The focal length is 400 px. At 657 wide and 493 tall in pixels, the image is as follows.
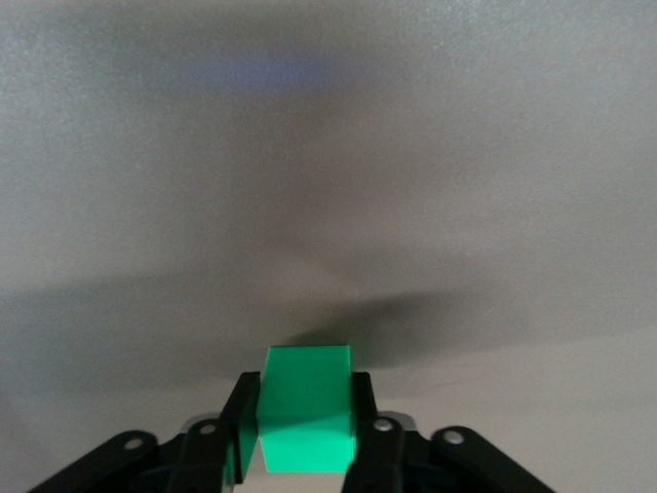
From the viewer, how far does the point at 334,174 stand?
0.14 metres

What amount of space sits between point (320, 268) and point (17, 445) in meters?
0.20

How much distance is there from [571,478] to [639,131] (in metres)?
0.19

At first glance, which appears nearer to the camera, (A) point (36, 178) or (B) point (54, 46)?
(B) point (54, 46)

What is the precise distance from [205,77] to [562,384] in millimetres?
200

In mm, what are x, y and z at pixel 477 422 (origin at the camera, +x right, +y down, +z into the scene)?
(75, 89, 201)

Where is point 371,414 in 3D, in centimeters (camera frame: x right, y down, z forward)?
(1.3, 5.3, 12.5)

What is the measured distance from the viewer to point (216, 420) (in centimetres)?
12.1

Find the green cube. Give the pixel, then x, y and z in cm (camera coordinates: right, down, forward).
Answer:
[306,406], at (-0.9, 5.7, 14.3)

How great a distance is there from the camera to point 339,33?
0.12 metres

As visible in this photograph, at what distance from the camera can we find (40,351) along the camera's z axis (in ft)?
0.60

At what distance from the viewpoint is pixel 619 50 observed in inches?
4.66

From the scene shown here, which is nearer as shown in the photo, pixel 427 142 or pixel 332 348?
pixel 427 142

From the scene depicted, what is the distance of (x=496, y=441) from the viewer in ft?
0.68

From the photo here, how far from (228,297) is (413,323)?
0.08 m

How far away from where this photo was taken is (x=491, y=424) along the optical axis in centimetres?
20.1

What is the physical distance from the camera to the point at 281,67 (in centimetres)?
12.2

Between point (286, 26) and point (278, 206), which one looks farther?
point (278, 206)
